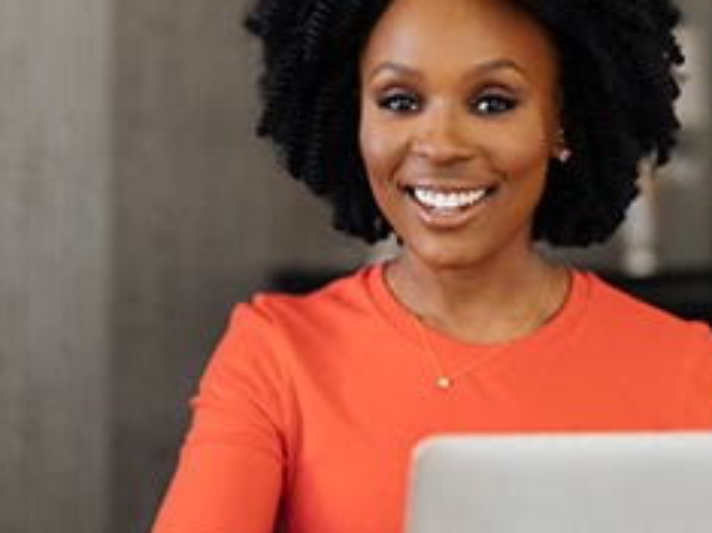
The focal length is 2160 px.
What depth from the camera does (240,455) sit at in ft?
4.85

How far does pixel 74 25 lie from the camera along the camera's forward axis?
327cm

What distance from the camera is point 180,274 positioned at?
11.5 feet

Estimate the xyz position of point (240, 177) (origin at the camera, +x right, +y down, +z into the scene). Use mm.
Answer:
(-189, -147, 3583)

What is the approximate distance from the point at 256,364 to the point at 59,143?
5.87 ft

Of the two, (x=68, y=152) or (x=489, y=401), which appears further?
(x=68, y=152)

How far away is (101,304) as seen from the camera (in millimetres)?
3337

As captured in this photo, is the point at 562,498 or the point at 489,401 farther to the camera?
the point at 489,401

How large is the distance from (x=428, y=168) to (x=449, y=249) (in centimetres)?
6

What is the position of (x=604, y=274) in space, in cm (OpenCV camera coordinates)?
(46, 1, 396)

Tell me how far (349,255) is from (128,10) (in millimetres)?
622

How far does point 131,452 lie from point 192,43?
0.66m

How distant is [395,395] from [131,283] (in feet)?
6.31

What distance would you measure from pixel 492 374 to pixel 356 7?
28 centimetres

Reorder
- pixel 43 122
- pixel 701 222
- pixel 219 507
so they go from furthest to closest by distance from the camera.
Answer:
pixel 701 222
pixel 43 122
pixel 219 507

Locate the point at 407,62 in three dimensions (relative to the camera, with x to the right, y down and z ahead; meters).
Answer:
(0.03, -0.14, 1.46)

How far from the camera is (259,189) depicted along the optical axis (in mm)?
3617

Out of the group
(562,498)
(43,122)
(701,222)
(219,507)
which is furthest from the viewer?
(701,222)

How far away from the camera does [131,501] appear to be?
3455 mm

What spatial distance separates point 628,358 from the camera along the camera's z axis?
5.25 feet

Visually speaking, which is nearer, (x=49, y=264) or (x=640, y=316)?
(x=640, y=316)

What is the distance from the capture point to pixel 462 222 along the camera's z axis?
4.84ft

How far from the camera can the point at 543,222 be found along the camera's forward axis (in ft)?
5.30
